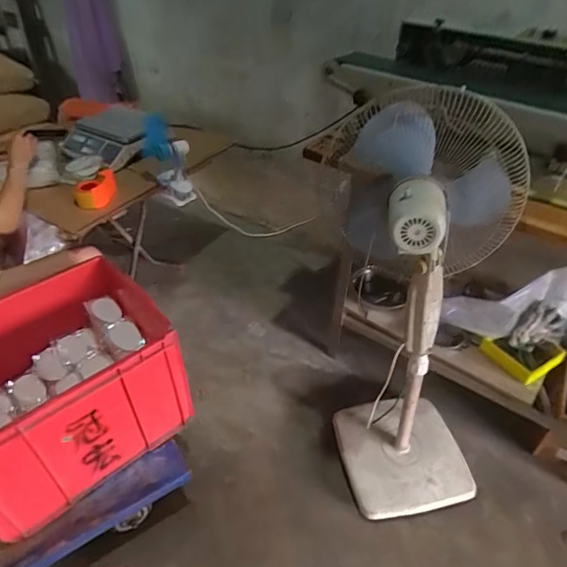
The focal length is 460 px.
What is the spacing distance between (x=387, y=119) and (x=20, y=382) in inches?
45.71

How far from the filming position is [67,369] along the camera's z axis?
1269 mm

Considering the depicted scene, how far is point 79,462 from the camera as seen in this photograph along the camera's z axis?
1.101m

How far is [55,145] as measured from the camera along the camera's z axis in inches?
67.71

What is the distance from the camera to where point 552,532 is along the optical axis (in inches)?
51.72

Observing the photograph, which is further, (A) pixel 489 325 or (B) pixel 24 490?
(A) pixel 489 325

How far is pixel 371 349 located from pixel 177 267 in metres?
0.904

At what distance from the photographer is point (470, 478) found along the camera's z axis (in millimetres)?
1332

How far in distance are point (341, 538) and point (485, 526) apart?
1.275ft

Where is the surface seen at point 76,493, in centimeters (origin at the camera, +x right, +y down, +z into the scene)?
(-51.2, 52.0, 113.2)

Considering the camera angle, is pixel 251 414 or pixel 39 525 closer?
pixel 39 525

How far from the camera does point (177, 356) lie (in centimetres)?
112.8

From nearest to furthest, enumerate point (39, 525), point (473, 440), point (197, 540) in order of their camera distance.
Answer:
point (39, 525) → point (197, 540) → point (473, 440)

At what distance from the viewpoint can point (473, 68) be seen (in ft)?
3.663

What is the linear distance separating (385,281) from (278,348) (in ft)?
1.536

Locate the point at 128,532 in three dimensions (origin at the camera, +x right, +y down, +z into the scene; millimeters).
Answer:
(-424, 683, 1254)

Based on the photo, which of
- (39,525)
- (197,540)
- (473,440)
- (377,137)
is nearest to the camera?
(377,137)

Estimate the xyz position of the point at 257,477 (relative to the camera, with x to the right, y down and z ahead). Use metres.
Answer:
(-0.080, 0.595, 1.405)

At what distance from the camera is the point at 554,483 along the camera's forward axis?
141.2 centimetres

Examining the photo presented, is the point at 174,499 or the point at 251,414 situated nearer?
the point at 174,499

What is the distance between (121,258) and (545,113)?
166.7 cm

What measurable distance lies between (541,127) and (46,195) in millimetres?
1382

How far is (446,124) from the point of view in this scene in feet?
2.890
